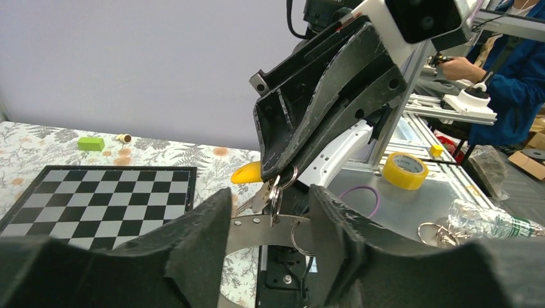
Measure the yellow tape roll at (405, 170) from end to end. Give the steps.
Actual size ≈ 10.1 cm
Edges: (386, 162), (423, 180)
Size in the image = √((423 − 386)² + (180 − 162)²) = 41 px
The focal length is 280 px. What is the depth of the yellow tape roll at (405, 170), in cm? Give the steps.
Depth = focal length × actual size ÷ size in the image = 280 × 10.1 ÷ 41 = 69.0 cm
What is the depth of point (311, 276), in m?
0.475
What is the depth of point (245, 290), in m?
0.450
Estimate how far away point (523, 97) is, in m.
1.112
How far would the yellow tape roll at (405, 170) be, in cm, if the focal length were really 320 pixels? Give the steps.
Depth = focal length × actual size ÷ size in the image = 320 × 10.1 ÷ 41 = 78.8 cm
